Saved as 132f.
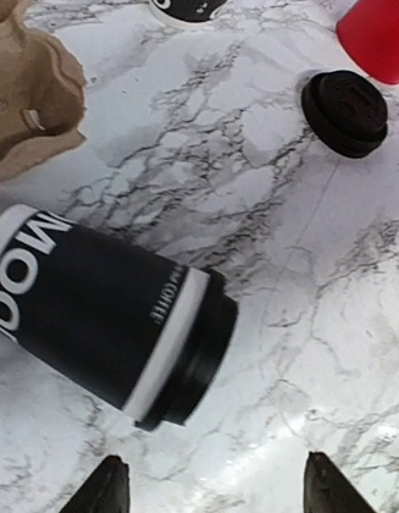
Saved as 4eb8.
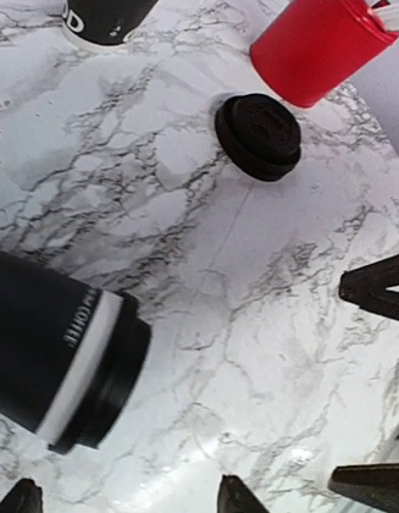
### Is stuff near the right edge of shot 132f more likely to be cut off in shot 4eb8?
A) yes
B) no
B

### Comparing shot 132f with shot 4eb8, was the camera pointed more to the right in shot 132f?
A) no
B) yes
A

